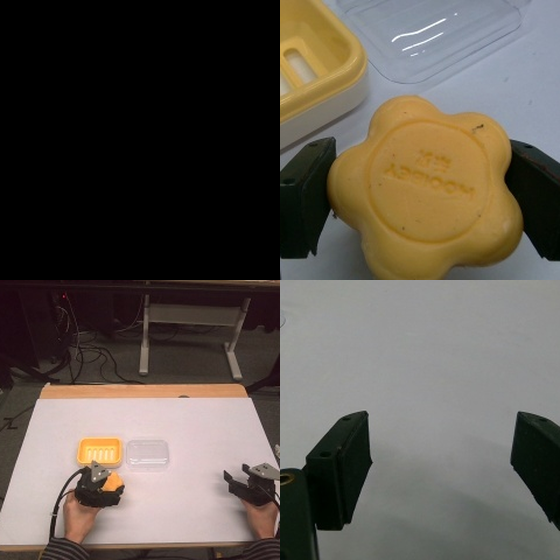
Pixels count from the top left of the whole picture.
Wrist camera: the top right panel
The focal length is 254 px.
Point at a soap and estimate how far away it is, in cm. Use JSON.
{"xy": [424, 189], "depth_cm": 6.9}
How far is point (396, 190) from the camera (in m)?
0.07
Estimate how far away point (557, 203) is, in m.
0.07
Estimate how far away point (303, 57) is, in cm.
16.6
